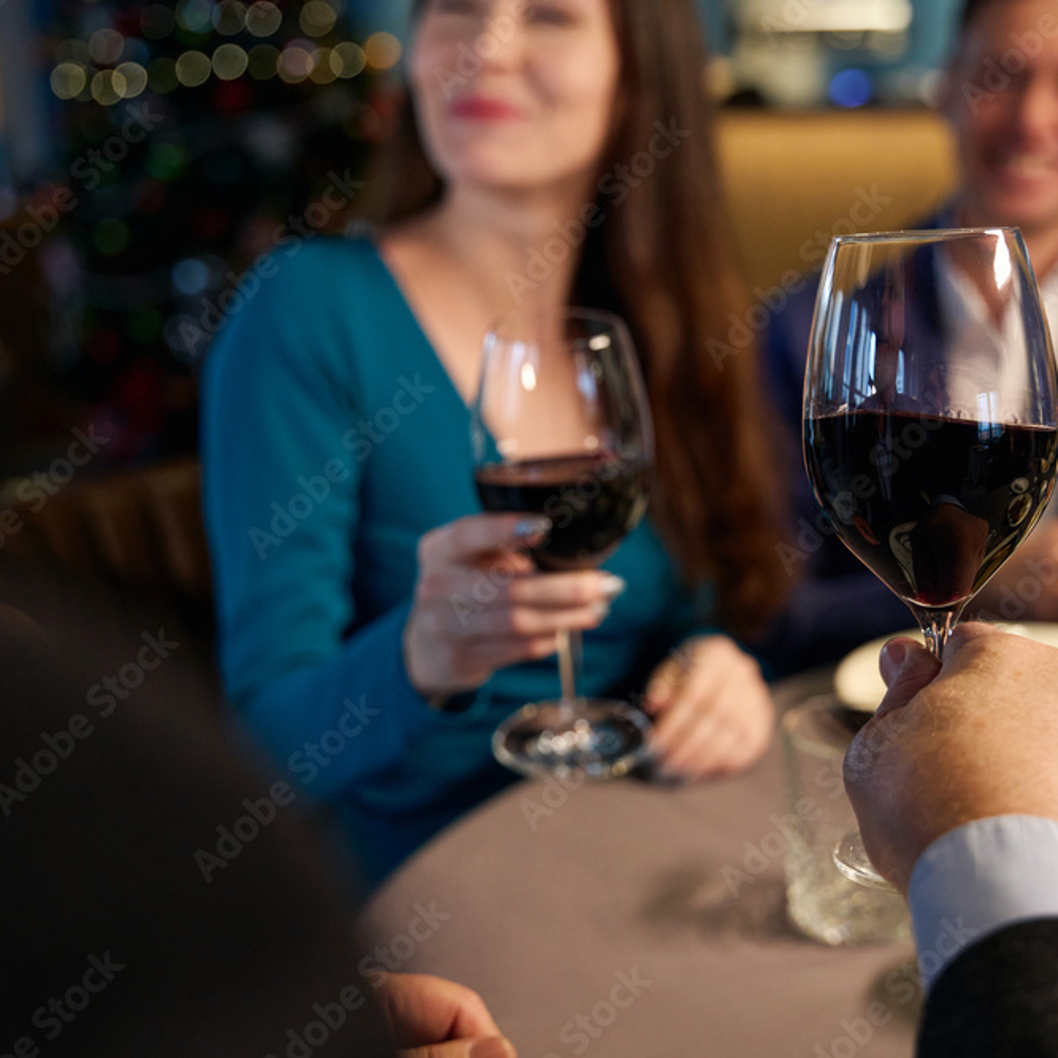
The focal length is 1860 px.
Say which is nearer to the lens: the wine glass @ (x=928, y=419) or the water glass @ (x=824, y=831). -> the wine glass
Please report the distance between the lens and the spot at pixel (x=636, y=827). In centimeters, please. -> approx. 93.5 cm
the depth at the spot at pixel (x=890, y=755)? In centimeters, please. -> approx. 59.4 cm
